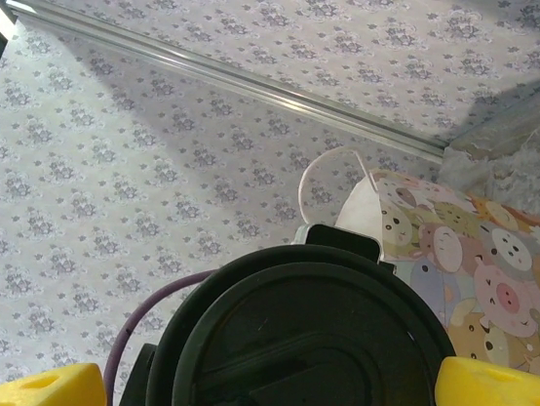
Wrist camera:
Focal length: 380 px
Input: Does the cartoon-printed bag at (461, 263) appear to the left of the jaws?
Output: no
Input: To put the cartoon-printed bag at (461, 263) where the lid at (295, 370) is, should it go right or left in the photo?
Output: left
Input: Is the lid at (295, 370) positioned nearer to the camera than the cartoon-printed bag at (461, 263), or farther away from it? Answer with closer or farther.
Output: closer
